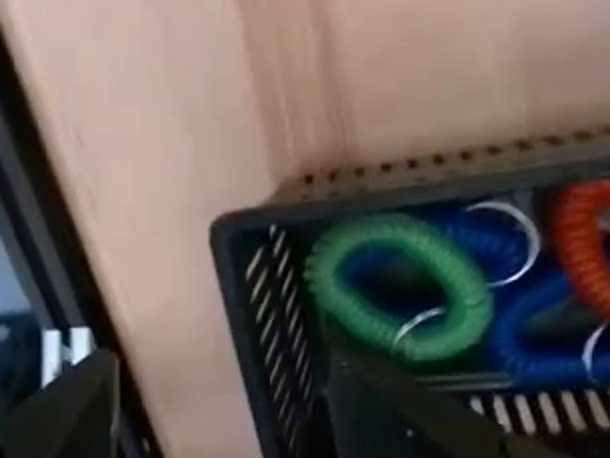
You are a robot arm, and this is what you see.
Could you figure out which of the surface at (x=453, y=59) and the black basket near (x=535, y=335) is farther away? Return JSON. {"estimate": "black basket near (x=535, y=335)"}
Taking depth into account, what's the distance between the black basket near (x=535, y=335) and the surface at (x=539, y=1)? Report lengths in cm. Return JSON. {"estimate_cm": 10.0}
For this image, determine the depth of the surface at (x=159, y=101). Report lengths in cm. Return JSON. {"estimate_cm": 19.6}
